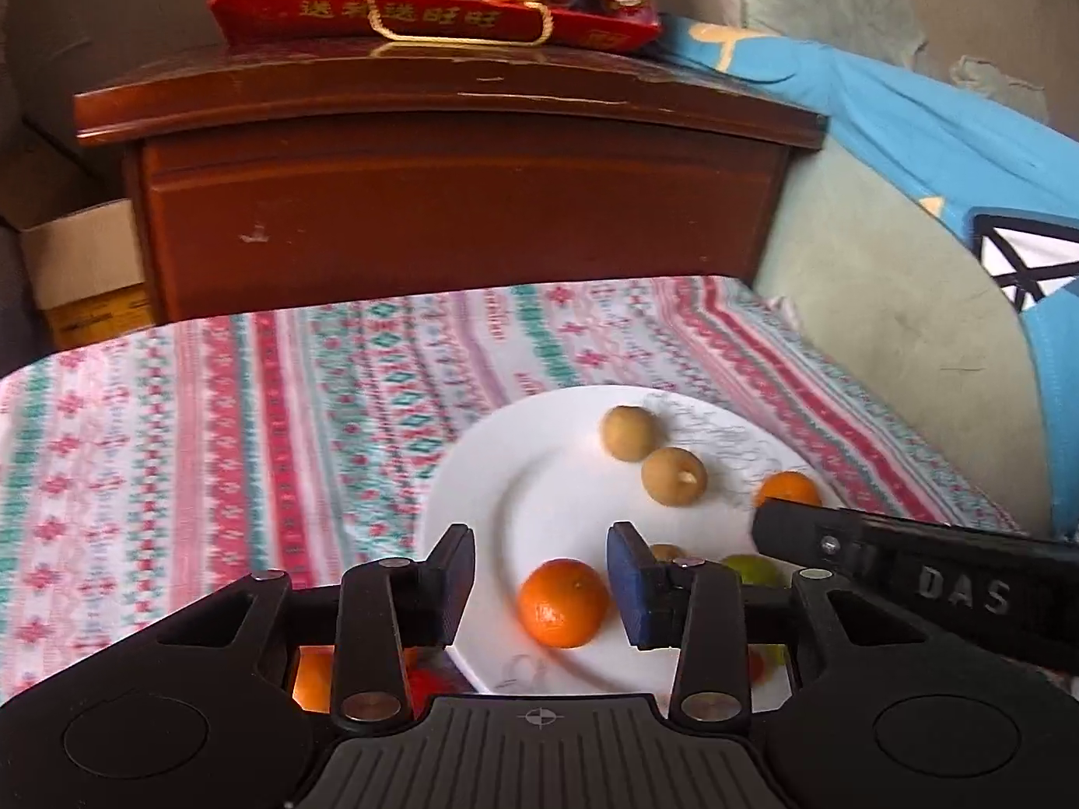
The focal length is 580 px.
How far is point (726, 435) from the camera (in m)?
0.30
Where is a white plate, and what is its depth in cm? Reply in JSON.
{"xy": [539, 491], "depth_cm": 25.8}
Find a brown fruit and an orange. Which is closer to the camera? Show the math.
Brown fruit: at (673, 477), depth: about 25.5 cm
Orange: at (565, 600), depth: about 18.9 cm
Compare the depths: 18.9 < 25.5
Closer to the camera: orange
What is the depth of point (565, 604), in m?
0.19
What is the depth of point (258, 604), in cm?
8.2
